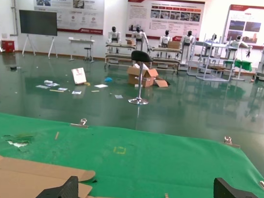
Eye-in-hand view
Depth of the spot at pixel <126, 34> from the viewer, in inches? 224.6 in
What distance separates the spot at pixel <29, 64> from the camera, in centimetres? 532.7 cm
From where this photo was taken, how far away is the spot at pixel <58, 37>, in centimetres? 614.7 cm
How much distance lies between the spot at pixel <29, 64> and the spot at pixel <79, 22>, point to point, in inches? 75.7 in
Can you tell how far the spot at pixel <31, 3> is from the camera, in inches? 234.7 in
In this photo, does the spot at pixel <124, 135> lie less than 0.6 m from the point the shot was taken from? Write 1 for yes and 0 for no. 0
